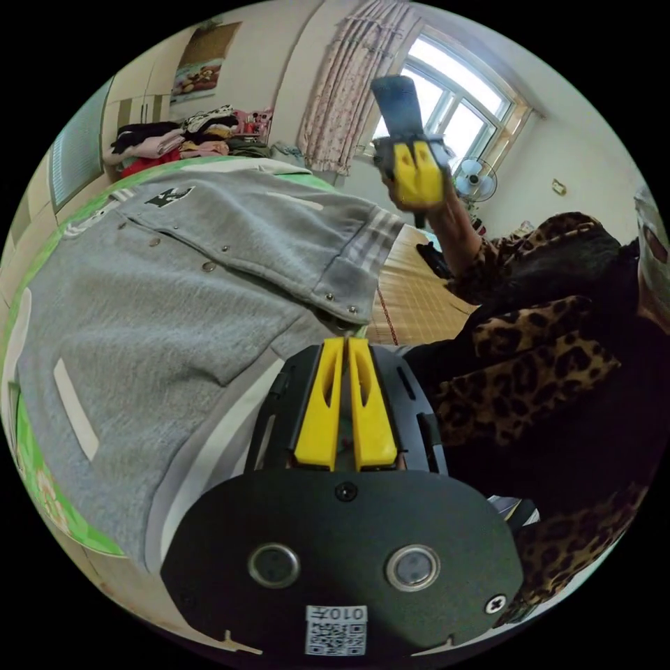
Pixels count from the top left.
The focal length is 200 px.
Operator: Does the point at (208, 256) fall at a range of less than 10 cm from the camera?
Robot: Nope.
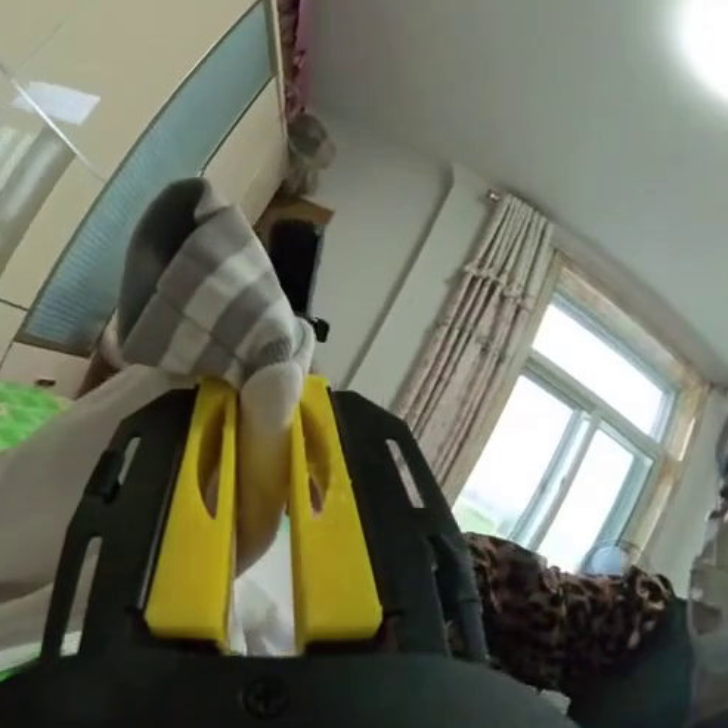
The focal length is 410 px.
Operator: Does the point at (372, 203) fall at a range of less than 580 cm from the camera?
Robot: Yep.
